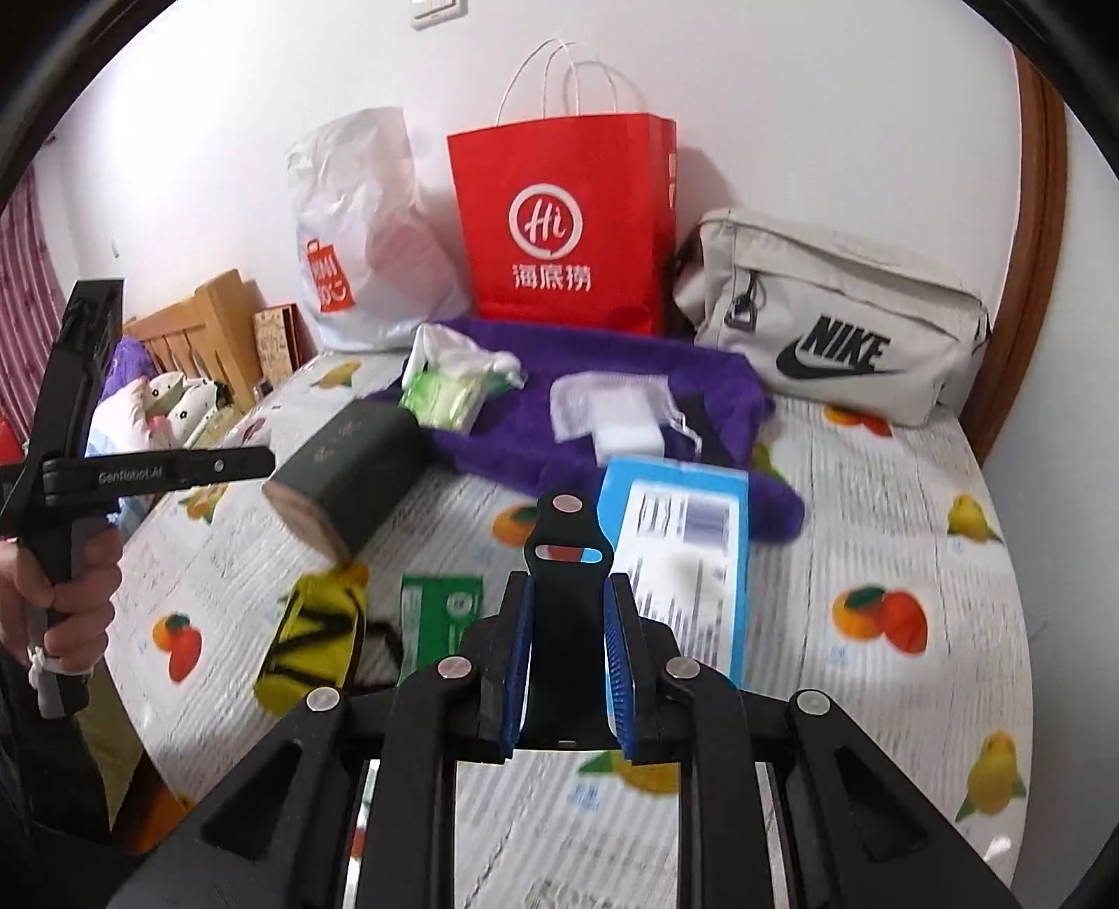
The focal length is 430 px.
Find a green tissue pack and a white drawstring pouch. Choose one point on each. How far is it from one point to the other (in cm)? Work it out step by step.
Green tissue pack: pixel (448, 392), depth ≈ 37.7 cm
White drawstring pouch: pixel (609, 406), depth ≈ 35.1 cm
Gap across the image ≈ 14.4 cm
Depth gap = 37.7 - 35.1 = 2.6 cm
Distance = sqrt(gap across the image^2 + depth gap^2) = sqrt(14.4^2 + 2.6^2) = 14.6 cm
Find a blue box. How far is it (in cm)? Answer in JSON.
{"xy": [679, 560], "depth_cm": 21.1}
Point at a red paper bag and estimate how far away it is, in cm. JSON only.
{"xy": [567, 224], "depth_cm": 39.3}
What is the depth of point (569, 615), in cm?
11.6
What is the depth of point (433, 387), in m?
0.383
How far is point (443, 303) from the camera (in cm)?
50.4
